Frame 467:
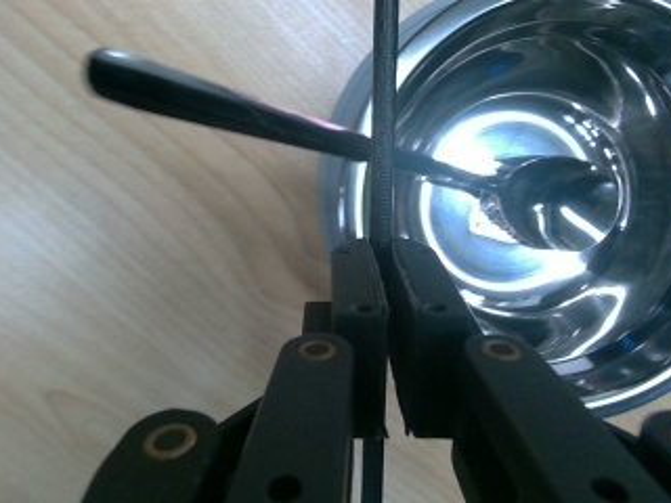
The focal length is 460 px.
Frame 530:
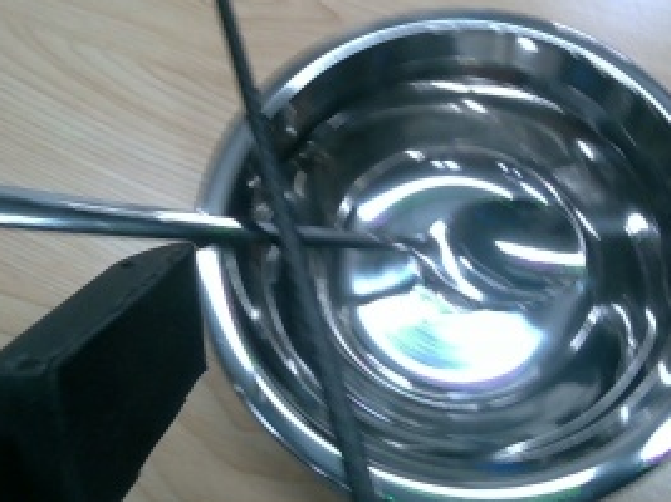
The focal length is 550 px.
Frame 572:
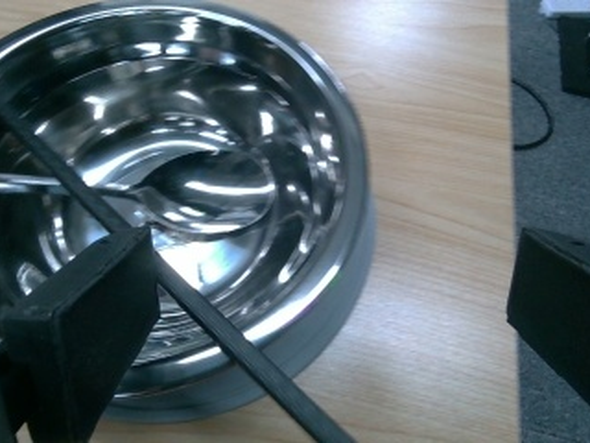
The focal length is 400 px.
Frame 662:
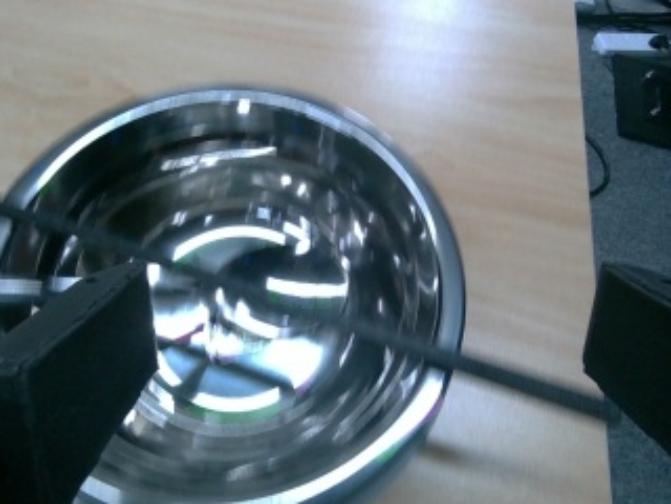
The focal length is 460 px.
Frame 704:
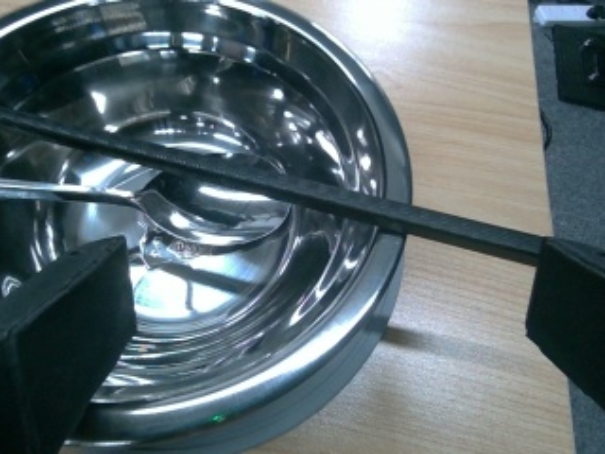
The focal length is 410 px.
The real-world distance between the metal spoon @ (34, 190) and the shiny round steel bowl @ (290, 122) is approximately 3.2 inches.
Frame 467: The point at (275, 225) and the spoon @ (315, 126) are 2.8 inches apart.
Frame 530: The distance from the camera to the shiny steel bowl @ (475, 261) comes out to 6.4 inches.
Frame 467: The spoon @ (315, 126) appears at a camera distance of 4.6 inches.
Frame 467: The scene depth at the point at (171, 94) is 3.7 inches.
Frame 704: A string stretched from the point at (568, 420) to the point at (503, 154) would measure 4.2 inches.
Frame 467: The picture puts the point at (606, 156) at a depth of 6.6 inches.
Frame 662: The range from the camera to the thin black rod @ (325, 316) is 6.4 inches.
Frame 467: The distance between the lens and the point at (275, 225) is 7.2 inches.
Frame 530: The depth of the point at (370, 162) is 6.9 inches.
